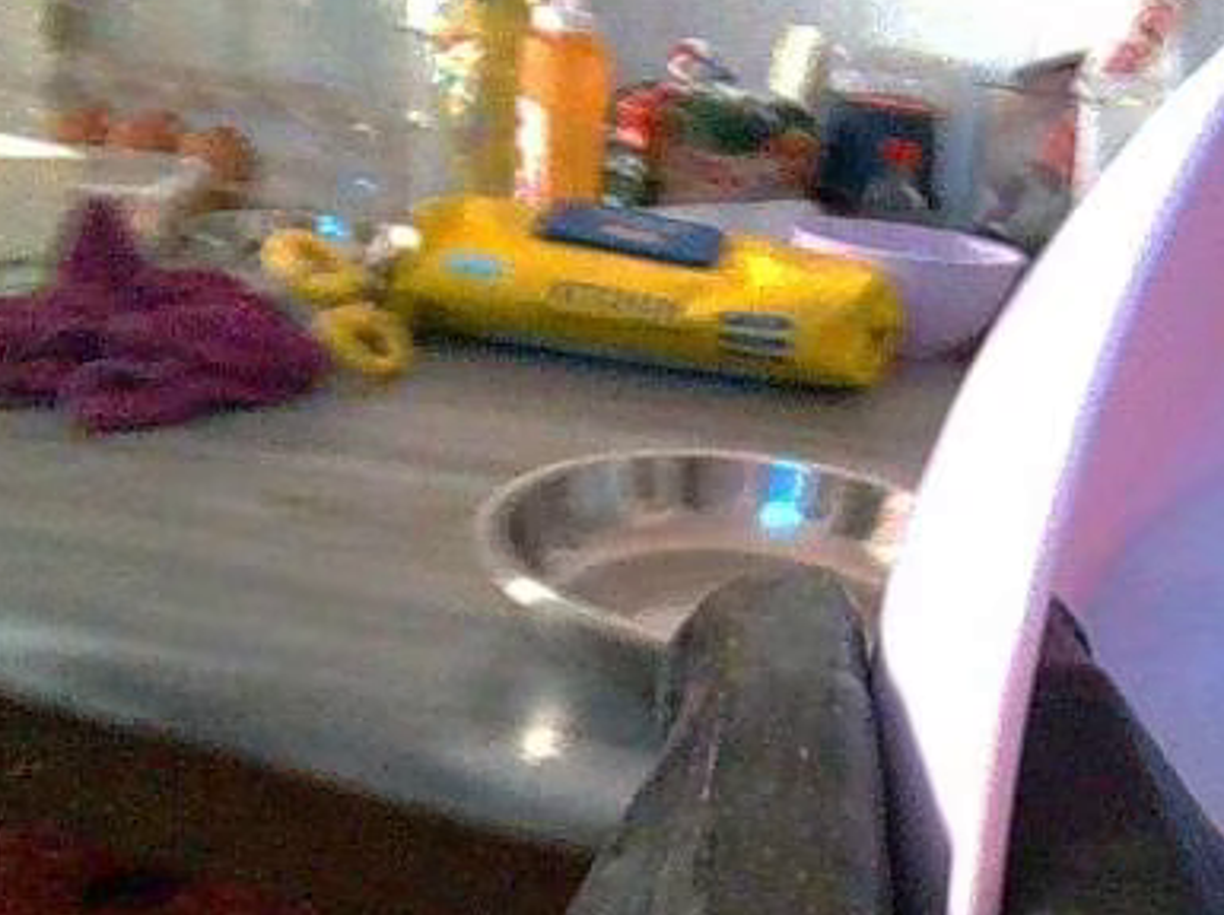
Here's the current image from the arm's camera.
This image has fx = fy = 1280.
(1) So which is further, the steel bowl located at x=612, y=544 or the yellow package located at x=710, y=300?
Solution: yellow package
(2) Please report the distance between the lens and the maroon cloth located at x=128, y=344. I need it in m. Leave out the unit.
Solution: 0.480
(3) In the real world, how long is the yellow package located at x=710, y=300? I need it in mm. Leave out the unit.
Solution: 235
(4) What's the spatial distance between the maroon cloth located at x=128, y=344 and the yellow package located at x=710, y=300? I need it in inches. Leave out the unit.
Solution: 9.8
